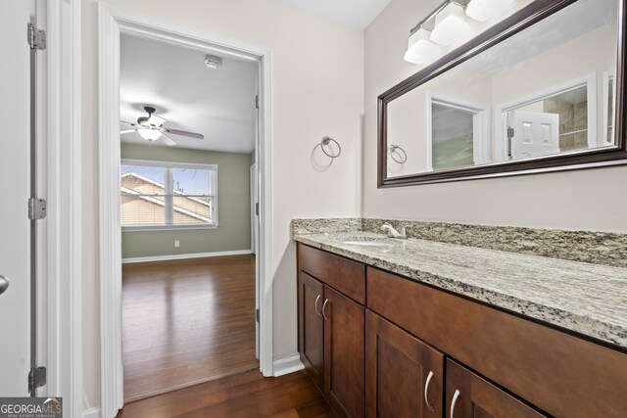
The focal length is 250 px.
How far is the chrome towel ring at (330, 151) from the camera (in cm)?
186.1
